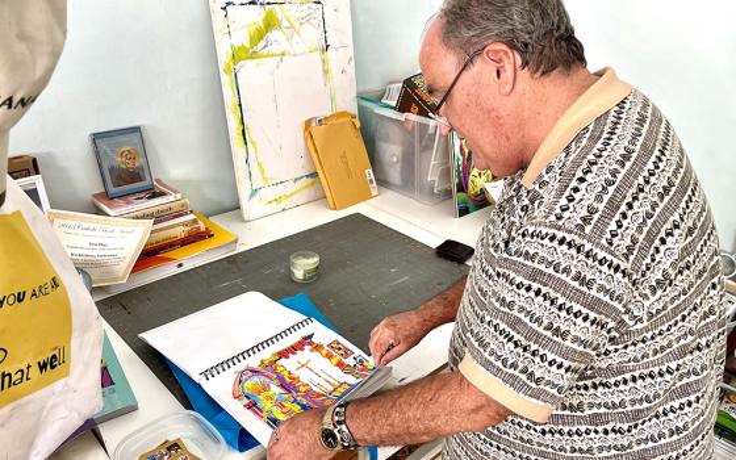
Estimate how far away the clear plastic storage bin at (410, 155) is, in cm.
162.1
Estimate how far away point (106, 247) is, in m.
1.157
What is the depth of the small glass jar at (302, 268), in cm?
123.3
